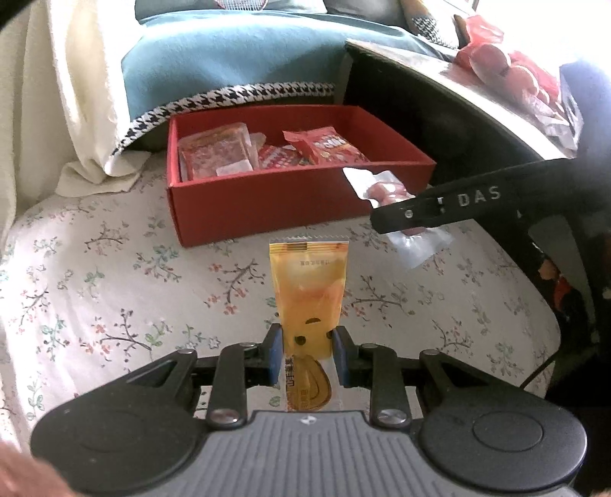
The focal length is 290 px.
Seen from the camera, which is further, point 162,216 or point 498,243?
point 498,243

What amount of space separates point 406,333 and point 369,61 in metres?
0.39

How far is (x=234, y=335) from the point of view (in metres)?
0.20

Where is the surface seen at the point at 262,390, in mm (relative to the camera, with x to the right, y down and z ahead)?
(-31, 87, 184)

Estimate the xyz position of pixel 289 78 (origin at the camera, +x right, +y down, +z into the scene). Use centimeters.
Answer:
(-2.4, -27.1, 35.0)

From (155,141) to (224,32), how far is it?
178 mm

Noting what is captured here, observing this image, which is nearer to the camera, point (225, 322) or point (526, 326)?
point (225, 322)

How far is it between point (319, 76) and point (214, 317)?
0.39 meters

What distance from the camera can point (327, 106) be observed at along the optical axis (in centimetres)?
37.0

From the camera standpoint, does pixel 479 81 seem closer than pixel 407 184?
No

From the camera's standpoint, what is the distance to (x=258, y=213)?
0.819ft

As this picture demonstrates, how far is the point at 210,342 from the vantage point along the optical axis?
19.8cm

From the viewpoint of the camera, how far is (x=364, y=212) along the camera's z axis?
305 millimetres

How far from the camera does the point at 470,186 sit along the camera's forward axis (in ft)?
0.35

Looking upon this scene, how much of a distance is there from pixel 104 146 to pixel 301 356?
0.957 ft

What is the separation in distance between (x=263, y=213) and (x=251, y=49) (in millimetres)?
245

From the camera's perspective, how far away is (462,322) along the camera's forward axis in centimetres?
24.6

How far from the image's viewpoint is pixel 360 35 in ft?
1.30

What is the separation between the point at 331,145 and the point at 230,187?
6.17 inches

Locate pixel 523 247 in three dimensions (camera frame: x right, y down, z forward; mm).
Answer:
(282, -23, 290)

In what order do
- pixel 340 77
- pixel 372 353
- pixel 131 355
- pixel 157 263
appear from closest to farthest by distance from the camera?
1. pixel 372 353
2. pixel 131 355
3. pixel 157 263
4. pixel 340 77

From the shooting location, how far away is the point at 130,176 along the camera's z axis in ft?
0.98

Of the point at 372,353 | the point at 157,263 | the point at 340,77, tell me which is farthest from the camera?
the point at 340,77
